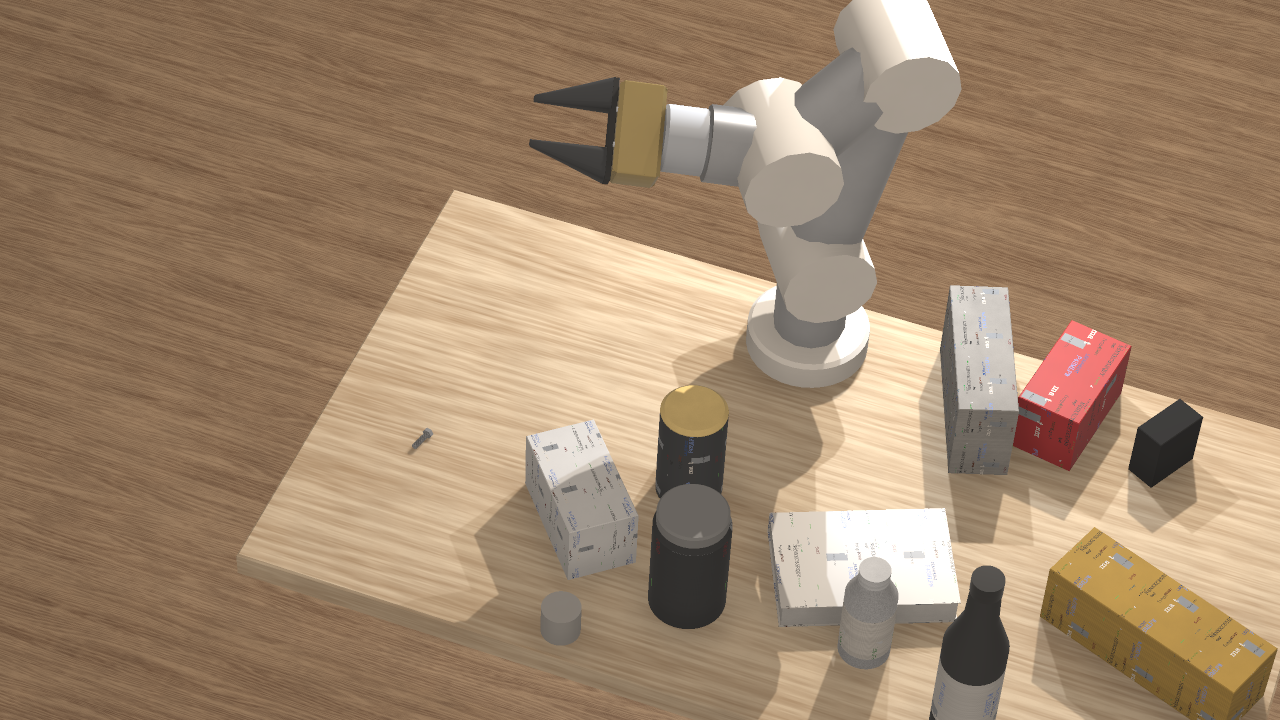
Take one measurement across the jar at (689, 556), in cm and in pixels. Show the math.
True size ≈ 7.3 cm
Endpoints: (650, 554), (729, 558)
Size in the image = √((729 - 650)² + (558 - 554)²) = 79 px
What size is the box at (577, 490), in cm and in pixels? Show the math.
True size ≈ 14.6 cm
Endpoints: (551, 430), (612, 568)
Size in the image = √((612 - 551)² + (568 - 430)²) = 151 px
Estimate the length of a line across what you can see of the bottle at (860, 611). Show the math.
True size ≈ 5.0 cm
Endpoints: (842, 609), (895, 616)
Size in the image = √((895 - 842)² + (616 - 609)²) = 53 px
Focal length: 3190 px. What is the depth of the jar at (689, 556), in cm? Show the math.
Distance from the camera = focal length · true size / size in the image = 3190 · 7.3 / 79 = 294.8 cm
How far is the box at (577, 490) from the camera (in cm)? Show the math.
Distance from the camera = focal length · true size / size in the image = 3190 · 14.6 / 151 = 308.4 cm
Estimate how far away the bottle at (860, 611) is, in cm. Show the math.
Distance from the camera = focal length · true size / size in the image = 3190 · 5.0 / 53 = 300.9 cm
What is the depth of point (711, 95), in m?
4.502
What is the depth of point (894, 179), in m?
4.400
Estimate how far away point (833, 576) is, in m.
3.040
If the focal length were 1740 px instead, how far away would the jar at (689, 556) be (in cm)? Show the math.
Distance from the camera = focal length · true size / size in the image = 1740 · 7.3 / 79 = 160.8 cm
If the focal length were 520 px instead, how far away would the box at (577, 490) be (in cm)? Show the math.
Distance from the camera = focal length · true size / size in the image = 520 · 14.6 / 151 = 50.3 cm
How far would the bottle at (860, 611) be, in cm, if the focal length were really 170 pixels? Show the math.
Distance from the camera = focal length · true size / size in the image = 170 · 5.0 / 53 = 16.0 cm
